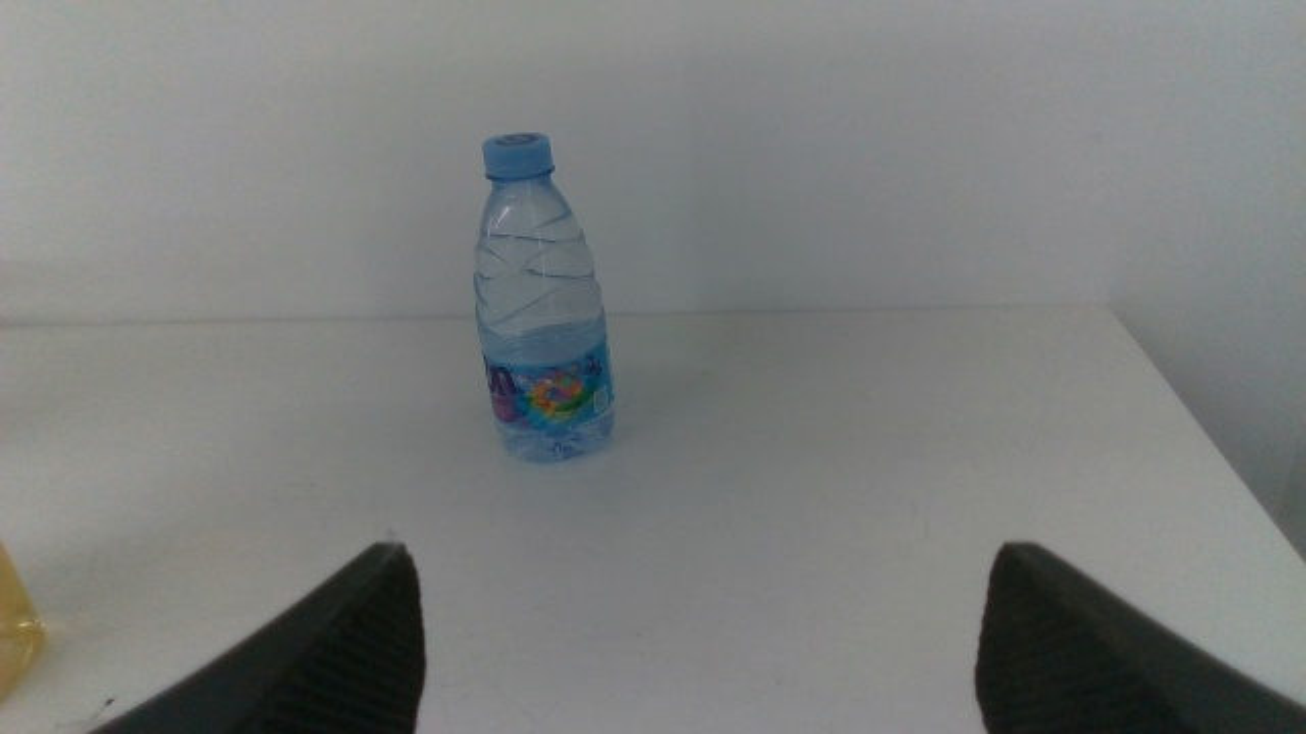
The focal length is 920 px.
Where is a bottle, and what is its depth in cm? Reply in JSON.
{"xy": [541, 325], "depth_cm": 45.1}
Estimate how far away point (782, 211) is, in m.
0.62
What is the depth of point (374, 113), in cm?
61.3
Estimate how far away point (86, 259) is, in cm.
69.0
